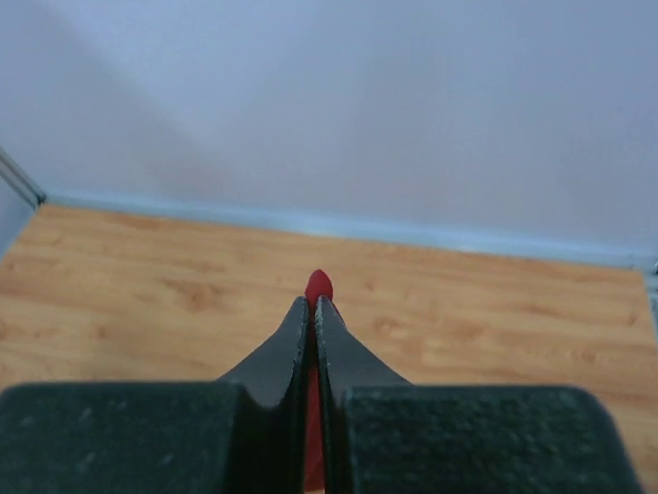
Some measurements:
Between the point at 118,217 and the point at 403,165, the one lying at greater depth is the point at 118,217.
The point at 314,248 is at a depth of 740 millimetres.
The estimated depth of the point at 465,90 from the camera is 509 millimetres.
